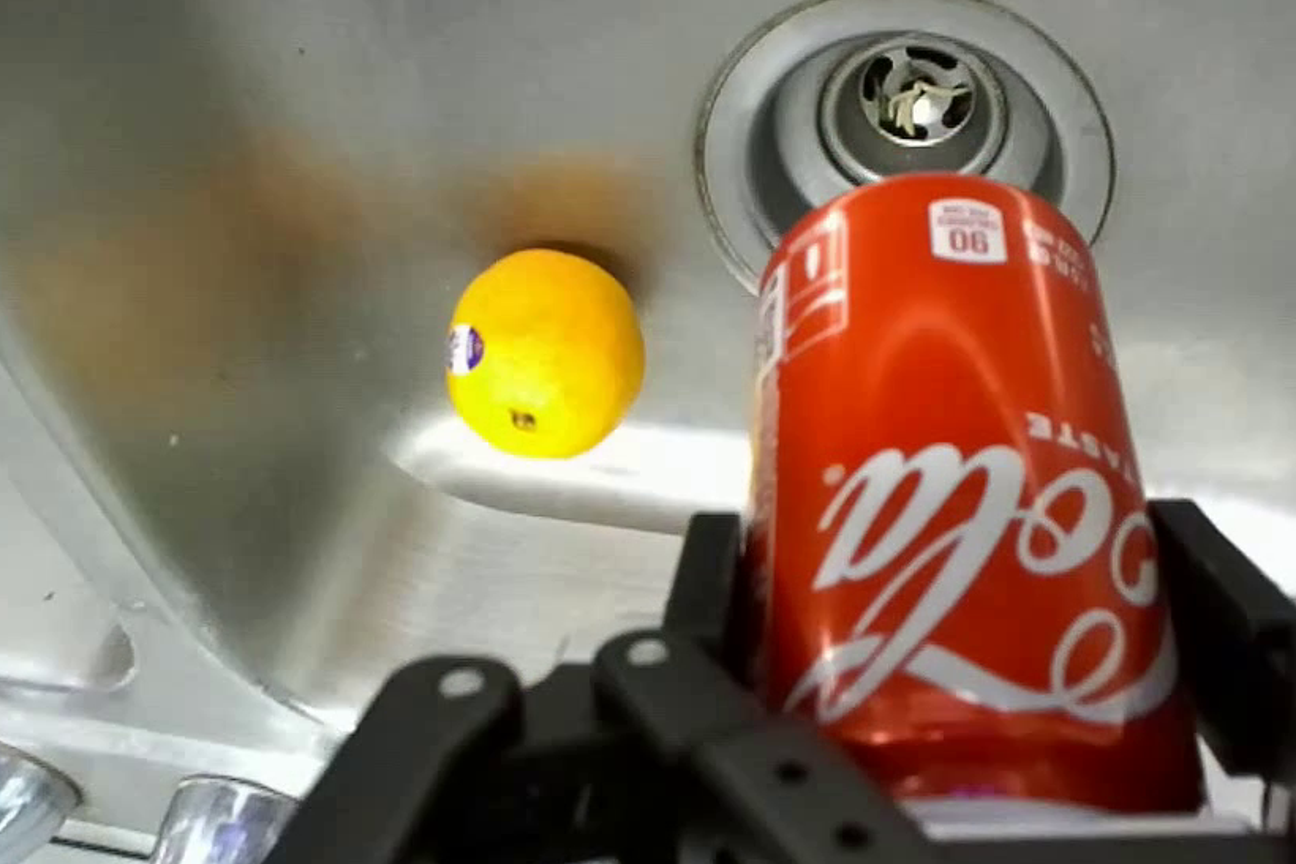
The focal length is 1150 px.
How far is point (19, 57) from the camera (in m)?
0.232
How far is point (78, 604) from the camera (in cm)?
39.0
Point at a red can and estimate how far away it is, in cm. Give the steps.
Pixel: (938, 359)
Opposite edges: (748, 551), (1138, 475)
Size in pixels = sqrt((1138 - 748)**2 + (551 - 475)**2) = 397 px
True size ~ 5.0 cm
Depth = focal length * true size / size in pixels = 1150 * 5.0 / 397 = 14.5 cm
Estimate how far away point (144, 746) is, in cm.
38.0
